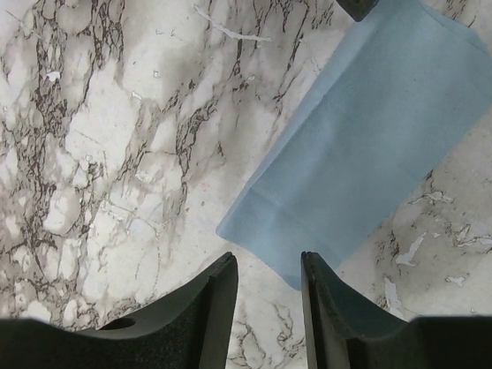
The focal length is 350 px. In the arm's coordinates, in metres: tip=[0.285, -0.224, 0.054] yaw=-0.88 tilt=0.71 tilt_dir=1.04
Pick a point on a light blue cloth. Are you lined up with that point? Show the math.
Light blue cloth: pixel (411, 77)
Going straight down, the gripper lands at: (292, 235)
Offset right in the image ~ 0.055 m
Offset up in the image ~ 0.078 m
Image right, in the arm's axes = (cos(yaw), sin(yaw)) = (cos(-0.88), sin(-0.88)) = (0.637, -0.771)
Image up, in the arm's axes = (-sin(yaw), cos(yaw)) = (0.771, 0.637)
Move = offset right * image right + offset up * image up = 0.055 * (0.637, -0.771) + 0.078 * (0.771, 0.637) = (0.095, 0.007) m
New position = tip + move = (0.285, -0.224) + (0.095, 0.007) = (0.380, -0.217) m
Distance to move = sqrt(0.095**2 + 0.007**2) = 0.095 m
Lined up (within 0.02 m)? 0.095 >= 0.02, so no
